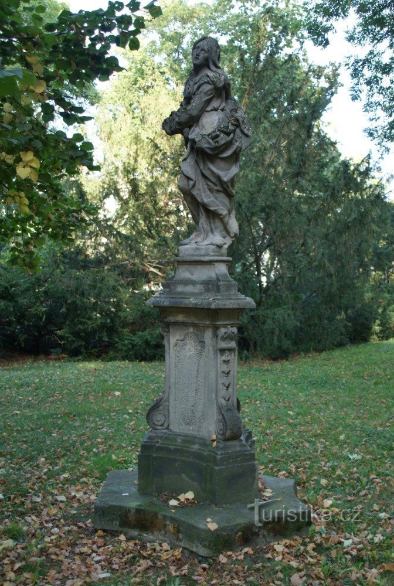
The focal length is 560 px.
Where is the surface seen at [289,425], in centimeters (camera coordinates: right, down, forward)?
(139, 199, 835)

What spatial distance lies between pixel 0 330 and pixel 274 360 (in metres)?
9.13

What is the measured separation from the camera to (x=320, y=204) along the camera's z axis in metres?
16.0

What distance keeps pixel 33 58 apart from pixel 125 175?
12.8m

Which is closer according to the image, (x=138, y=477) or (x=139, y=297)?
(x=138, y=477)

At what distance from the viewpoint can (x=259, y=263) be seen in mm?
15938

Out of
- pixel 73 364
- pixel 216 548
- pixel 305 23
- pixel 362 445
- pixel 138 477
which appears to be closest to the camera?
pixel 216 548

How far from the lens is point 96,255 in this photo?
17.3m

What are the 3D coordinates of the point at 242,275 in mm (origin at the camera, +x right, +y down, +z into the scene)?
(1260, -496, 15438)

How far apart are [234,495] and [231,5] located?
2477 cm

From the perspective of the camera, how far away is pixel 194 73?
16.9 ft

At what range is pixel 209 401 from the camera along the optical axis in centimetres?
481

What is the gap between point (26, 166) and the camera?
14.4 ft

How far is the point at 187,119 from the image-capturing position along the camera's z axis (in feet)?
16.5

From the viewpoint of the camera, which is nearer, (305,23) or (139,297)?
(305,23)

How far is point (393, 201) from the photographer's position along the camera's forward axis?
19891mm

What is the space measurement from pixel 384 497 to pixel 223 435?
1911mm

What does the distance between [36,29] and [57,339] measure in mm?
15039

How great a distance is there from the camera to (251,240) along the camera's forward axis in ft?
51.3

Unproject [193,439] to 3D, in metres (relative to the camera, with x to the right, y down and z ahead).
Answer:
(-0.03, 1.28, 4.89)

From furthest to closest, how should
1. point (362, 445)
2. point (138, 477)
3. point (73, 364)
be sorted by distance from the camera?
1. point (73, 364)
2. point (362, 445)
3. point (138, 477)

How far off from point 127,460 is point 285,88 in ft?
43.2
